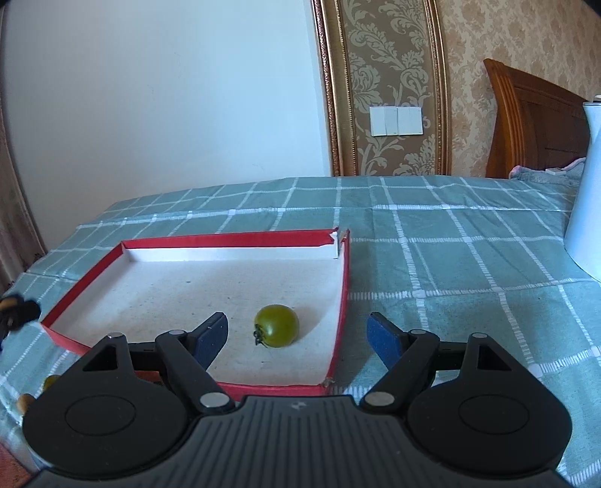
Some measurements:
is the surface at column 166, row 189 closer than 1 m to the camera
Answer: Yes
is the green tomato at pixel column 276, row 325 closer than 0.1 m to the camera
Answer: No
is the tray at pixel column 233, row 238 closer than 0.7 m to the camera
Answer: Yes
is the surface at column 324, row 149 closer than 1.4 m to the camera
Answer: Yes
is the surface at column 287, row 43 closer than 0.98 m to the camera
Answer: Yes
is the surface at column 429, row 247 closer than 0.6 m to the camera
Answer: Yes
